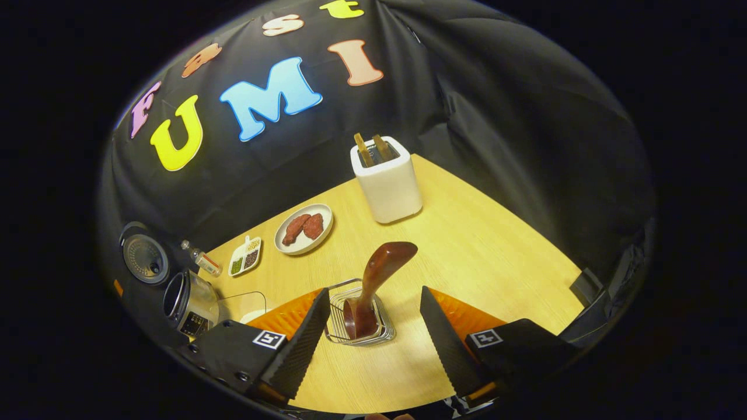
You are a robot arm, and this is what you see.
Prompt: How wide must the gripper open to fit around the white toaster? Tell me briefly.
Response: Width-wise, the white toaster comes in at 11.0 cm.

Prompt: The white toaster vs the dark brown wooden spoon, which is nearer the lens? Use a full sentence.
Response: From the camera's viewpoint, the closer of the white toaster and the dark brown wooden spoon is the dark brown wooden spoon.

